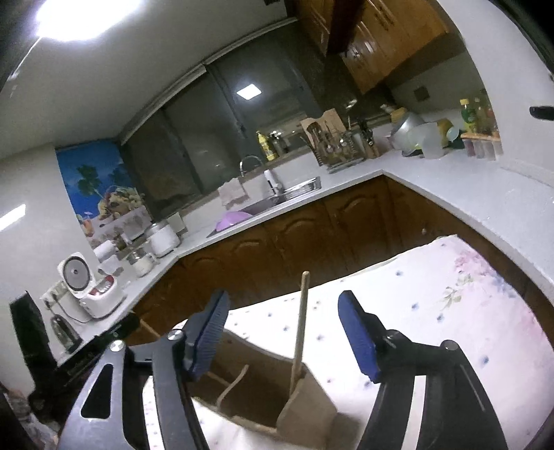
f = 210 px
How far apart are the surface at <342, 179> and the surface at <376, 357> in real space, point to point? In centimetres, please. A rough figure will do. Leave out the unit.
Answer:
115
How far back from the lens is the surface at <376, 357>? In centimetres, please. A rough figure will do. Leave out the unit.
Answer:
7
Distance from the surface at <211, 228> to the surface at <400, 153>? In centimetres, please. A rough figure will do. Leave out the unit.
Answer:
147
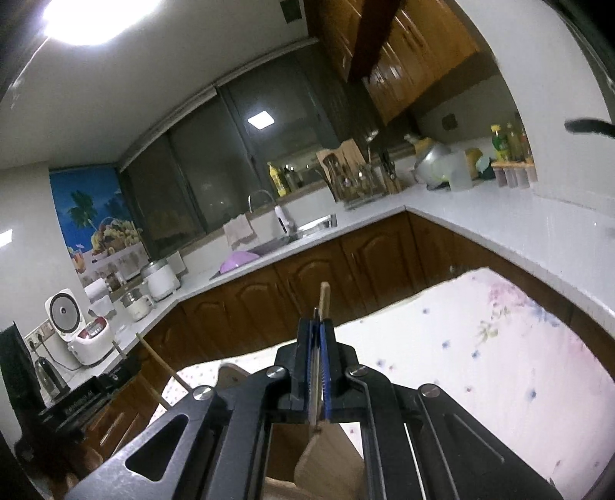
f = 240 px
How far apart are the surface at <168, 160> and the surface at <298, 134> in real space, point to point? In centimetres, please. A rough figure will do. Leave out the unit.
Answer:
122
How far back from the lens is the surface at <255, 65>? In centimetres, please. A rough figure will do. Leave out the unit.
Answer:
138
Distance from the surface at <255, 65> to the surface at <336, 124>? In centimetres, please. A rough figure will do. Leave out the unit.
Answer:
87
